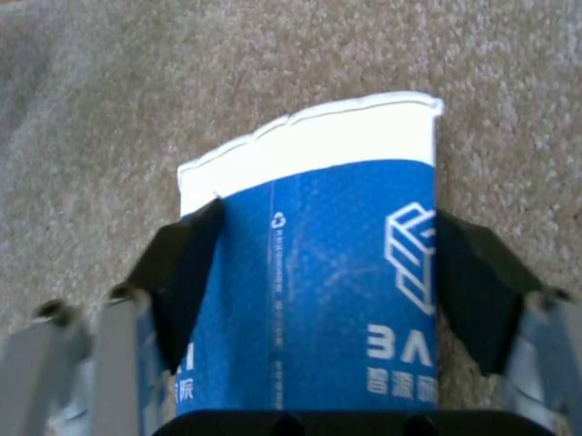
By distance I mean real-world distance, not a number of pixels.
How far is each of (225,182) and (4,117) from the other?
27.4 centimetres

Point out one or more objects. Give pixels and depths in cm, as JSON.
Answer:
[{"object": "cup", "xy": [328, 243], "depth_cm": 11.8}]

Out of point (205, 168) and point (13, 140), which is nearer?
point (205, 168)

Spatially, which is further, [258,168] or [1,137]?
[1,137]

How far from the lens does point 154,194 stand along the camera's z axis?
0.592 feet

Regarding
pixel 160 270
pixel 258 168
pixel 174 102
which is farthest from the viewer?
pixel 174 102

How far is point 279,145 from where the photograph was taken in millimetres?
137

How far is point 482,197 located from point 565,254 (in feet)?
0.10

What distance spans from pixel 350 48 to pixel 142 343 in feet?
0.49

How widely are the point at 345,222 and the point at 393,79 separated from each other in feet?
0.23

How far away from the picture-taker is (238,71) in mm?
189

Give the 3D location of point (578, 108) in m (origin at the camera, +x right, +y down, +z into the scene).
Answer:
(0.117, -0.034, 0.119)

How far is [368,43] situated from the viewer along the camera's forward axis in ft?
0.53

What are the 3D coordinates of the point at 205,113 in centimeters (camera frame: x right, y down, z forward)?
(-5.5, -5.1, 18.7)

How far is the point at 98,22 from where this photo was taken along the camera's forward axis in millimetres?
268

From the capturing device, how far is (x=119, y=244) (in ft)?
0.58

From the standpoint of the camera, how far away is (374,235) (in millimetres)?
114

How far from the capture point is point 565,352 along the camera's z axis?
0.07 m
